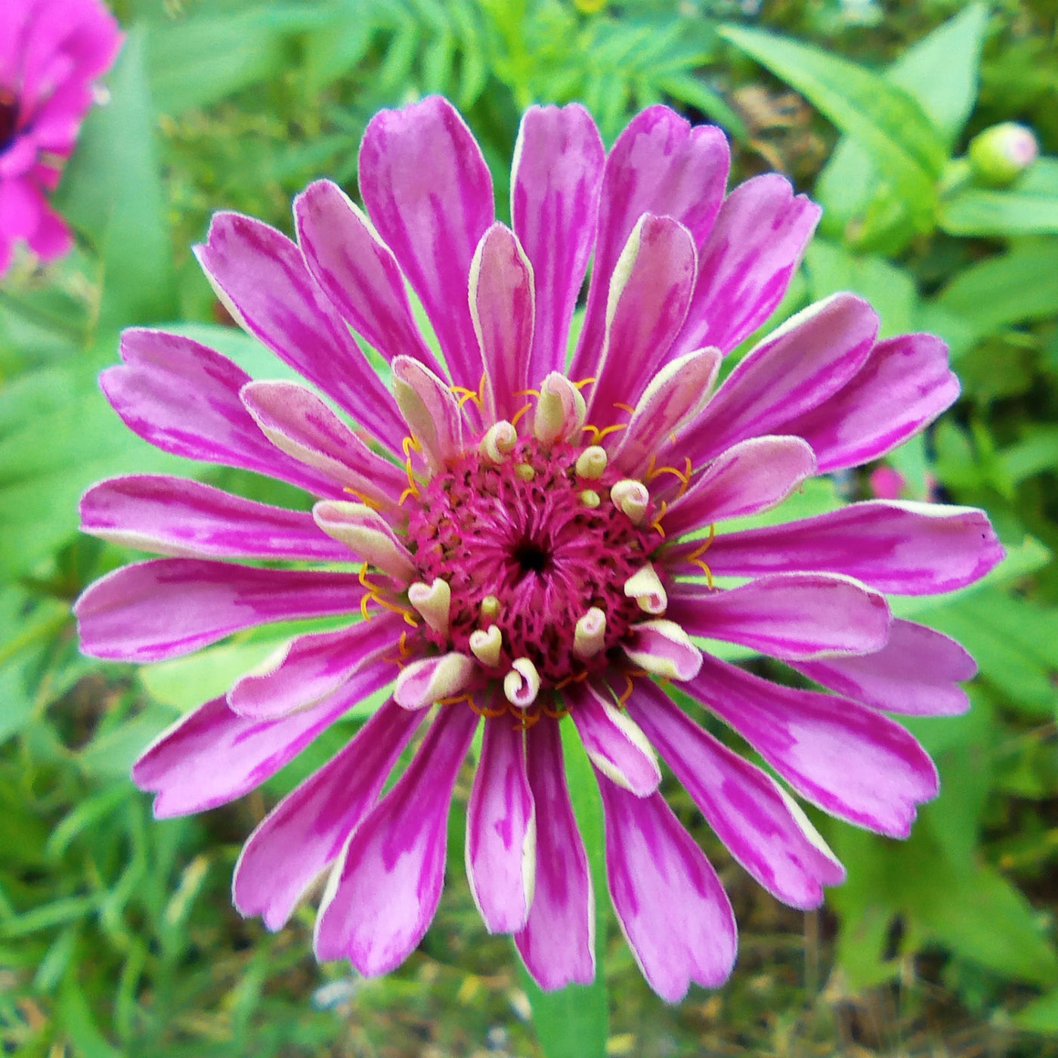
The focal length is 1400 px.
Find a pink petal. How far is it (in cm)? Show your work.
Location: (870, 547)
Edges: (682, 547), (1000, 544)
Apparent size = √((1000 - 682)² + (547 - 544)²) = 318 px
True size ≈ 2.4 cm
Distance from the camera = focal length · true size / apparent size = 1400 · 2.4 / 318 = 10.6 cm
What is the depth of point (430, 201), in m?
0.11
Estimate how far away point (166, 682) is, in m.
0.14
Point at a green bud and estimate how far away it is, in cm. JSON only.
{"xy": [1002, 153], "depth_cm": 14.0}
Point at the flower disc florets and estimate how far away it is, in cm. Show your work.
Location: (531, 557)
Edges: (444, 472), (620, 641)
Apparent size = √((620 - 444)² + (641 - 472)²) = 244 px
True size ≈ 2.0 cm
Distance from the camera = focal length · true size / apparent size = 1400 · 2.0 / 244 = 11.5 cm
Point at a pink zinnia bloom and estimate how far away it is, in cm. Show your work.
Location: (534, 542)
Edges: (363, 143), (731, 962)
Apparent size = √((731 - 363)² + (962 - 143)²) = 898 px
True size ≈ 7.1 cm
Distance from the camera = focal length · true size / apparent size = 1400 · 7.1 / 898 = 11.1 cm
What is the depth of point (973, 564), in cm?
10.3
